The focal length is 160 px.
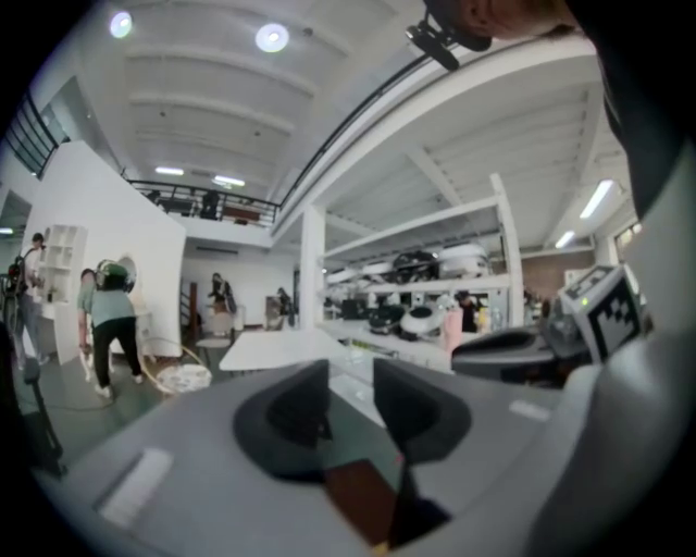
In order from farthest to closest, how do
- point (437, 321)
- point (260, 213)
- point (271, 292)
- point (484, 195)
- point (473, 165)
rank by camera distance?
point (271, 292) → point (260, 213) → point (484, 195) → point (473, 165) → point (437, 321)

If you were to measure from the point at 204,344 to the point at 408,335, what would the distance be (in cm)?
234.8

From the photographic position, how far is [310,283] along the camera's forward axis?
2.076 meters

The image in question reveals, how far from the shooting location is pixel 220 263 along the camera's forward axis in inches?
154.27

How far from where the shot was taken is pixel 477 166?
4.745ft

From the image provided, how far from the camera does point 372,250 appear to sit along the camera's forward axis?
1.727m

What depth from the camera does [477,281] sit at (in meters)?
0.694

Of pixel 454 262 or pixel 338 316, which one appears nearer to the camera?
pixel 454 262

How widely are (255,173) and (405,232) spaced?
6.756 metres

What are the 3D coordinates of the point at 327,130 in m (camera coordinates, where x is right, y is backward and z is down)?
(-0.543, -3.375, -3.907)

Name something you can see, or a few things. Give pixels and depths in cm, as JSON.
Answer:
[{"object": "table", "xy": [284, 349], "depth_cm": 92.5}]

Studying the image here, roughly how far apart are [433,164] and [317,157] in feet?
7.097

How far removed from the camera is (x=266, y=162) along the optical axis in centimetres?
469.2

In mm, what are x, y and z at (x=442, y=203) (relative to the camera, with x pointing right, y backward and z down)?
(1586, -2416, -1282)

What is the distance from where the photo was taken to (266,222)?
4.233 meters

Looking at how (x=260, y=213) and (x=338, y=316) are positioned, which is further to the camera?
(x=338, y=316)

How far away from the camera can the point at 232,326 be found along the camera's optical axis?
1928mm

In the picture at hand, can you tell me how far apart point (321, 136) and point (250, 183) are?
11.840 feet
